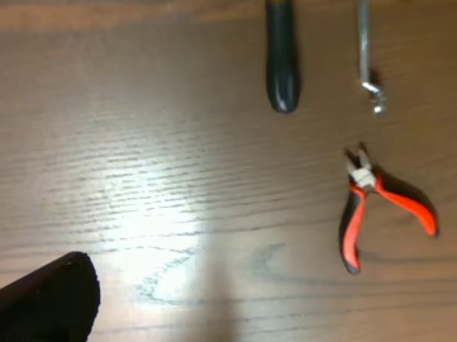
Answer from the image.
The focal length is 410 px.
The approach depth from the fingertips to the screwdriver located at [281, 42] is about 19.3 cm.
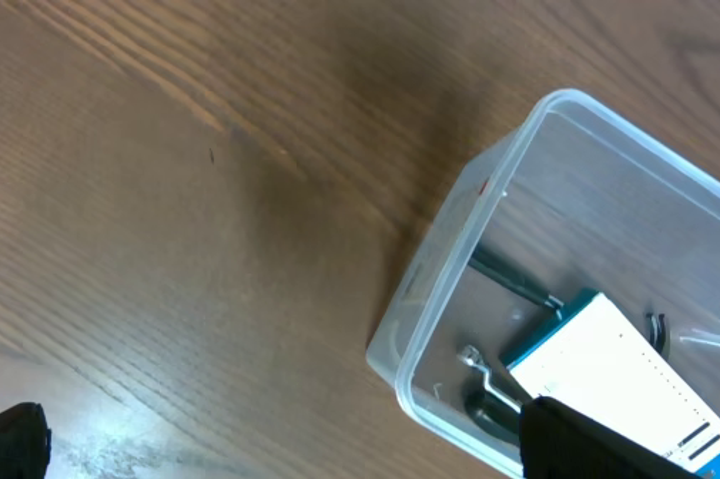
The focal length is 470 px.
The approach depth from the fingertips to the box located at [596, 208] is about 25.4 cm.
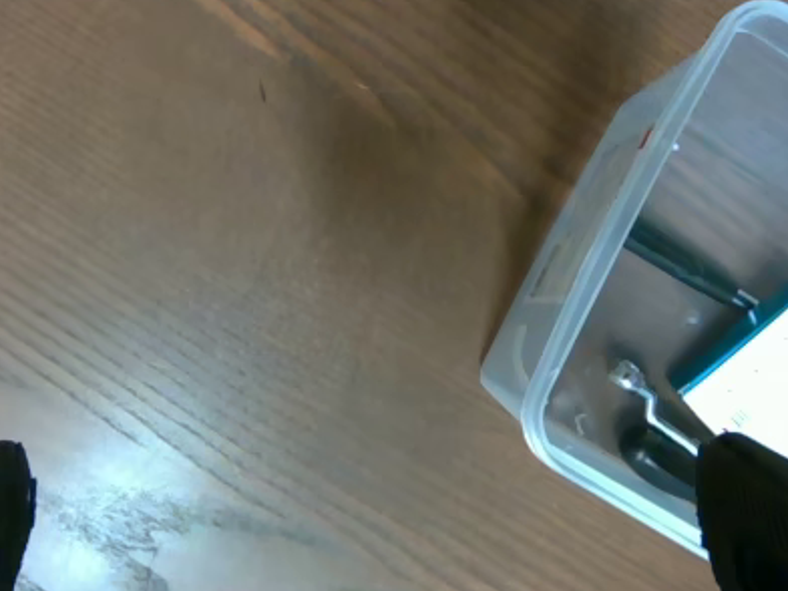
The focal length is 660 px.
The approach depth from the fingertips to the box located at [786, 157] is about 25.6 cm.
